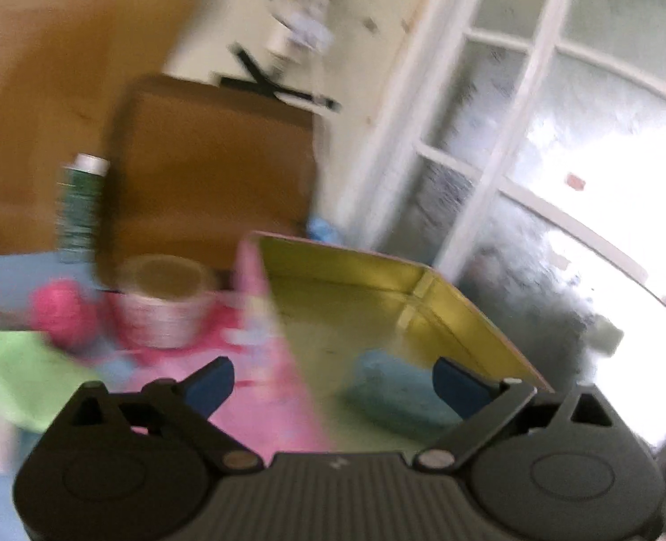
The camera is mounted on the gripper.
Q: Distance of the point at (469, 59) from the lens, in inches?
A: Around 19.4 inches.
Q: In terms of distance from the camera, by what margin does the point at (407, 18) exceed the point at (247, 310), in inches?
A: Something like 7.3 inches.
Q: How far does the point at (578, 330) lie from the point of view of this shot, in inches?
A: Approximately 14.5 inches.
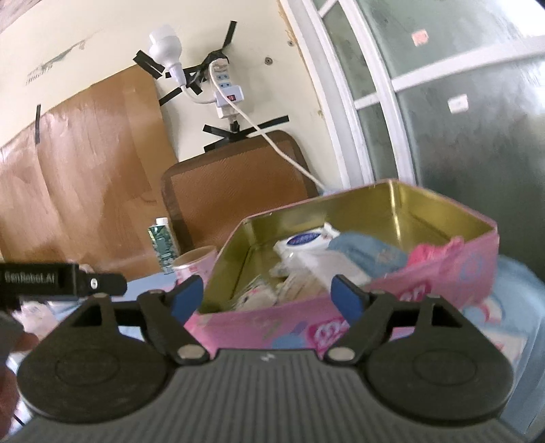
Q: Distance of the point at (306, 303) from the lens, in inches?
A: Around 6.9 inches.
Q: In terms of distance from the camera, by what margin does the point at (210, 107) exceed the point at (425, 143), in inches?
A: Something like 8.9 inches.
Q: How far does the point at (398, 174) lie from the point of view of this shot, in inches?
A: Approximately 17.0 inches.
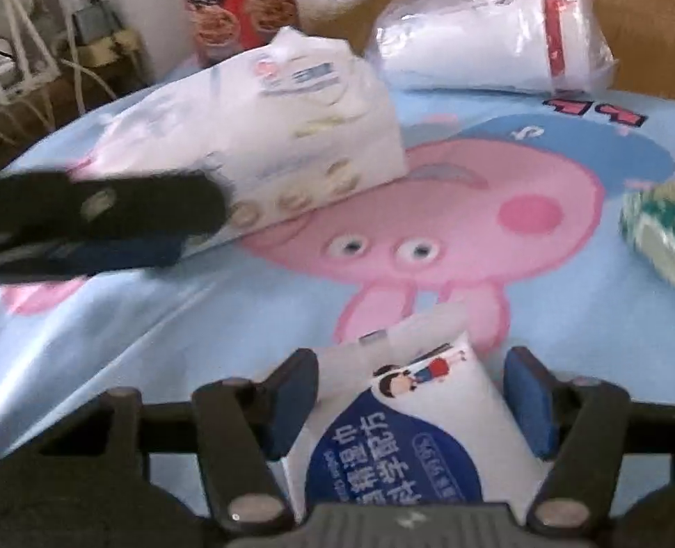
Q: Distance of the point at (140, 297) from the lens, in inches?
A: Around 9.3 inches.
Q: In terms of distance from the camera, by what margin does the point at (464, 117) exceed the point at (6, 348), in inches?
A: Something like 3.4 inches.
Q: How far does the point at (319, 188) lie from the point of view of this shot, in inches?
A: Approximately 10.0 inches.
